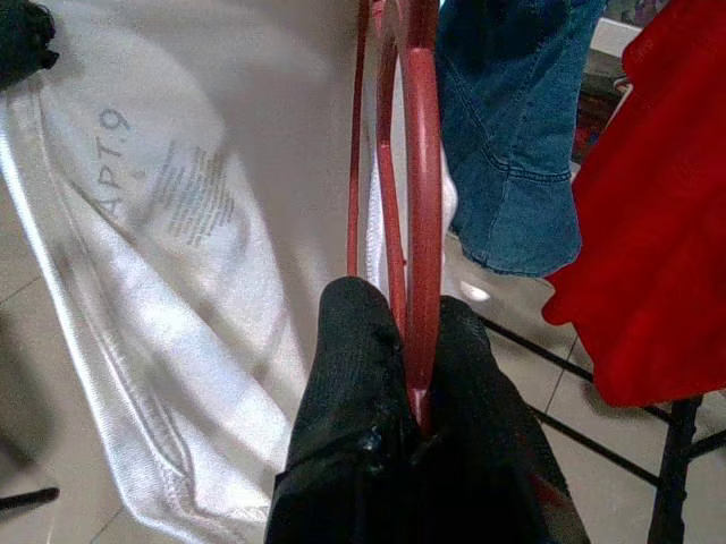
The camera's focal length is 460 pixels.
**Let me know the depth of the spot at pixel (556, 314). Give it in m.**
About 0.758 metres.

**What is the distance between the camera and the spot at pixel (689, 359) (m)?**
Looks like 0.562 metres.

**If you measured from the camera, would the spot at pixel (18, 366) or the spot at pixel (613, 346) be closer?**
That would be the spot at pixel (613, 346).

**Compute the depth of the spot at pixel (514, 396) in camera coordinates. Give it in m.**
About 0.066 metres from the camera.

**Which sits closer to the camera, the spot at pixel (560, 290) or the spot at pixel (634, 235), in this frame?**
The closer one is the spot at pixel (634, 235).

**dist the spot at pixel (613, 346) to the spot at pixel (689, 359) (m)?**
roughly 0.126 metres

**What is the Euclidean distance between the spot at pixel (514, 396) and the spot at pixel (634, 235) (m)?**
The distance is about 0.622 metres.

